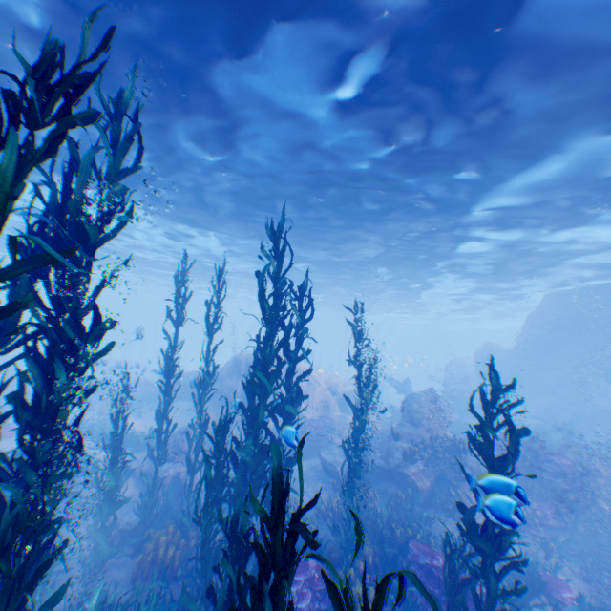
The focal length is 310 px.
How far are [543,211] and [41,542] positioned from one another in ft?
57.2

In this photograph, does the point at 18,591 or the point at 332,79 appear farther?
the point at 332,79

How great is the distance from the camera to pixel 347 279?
28766 millimetres

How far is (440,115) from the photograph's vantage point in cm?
840

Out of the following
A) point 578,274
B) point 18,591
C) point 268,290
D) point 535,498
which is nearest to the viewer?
point 18,591

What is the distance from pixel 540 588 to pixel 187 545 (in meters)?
9.38

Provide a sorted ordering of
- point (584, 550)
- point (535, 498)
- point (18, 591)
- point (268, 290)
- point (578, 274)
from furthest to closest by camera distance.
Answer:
point (268, 290) > point (578, 274) > point (535, 498) > point (584, 550) > point (18, 591)

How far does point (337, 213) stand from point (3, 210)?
46.3 feet

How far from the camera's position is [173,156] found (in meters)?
11.7

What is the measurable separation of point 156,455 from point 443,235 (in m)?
16.1

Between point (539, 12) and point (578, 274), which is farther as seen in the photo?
point (578, 274)

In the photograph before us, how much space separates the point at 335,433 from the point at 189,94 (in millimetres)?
16627

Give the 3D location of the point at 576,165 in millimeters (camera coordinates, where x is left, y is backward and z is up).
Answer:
(-8672, -9789, 4482)

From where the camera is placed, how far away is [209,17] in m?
6.47

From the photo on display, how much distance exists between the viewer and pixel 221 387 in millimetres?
18438

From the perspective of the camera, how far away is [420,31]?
20.7ft

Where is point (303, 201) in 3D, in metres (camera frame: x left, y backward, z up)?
(0.11, -14.29, 4.84)

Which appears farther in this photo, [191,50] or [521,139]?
[521,139]

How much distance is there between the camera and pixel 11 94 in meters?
2.28

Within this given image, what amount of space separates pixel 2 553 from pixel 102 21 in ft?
31.6

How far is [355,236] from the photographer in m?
17.8

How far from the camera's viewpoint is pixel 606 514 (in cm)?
1108

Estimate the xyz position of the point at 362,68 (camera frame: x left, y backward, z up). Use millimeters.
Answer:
(-1347, -7246, 5627)
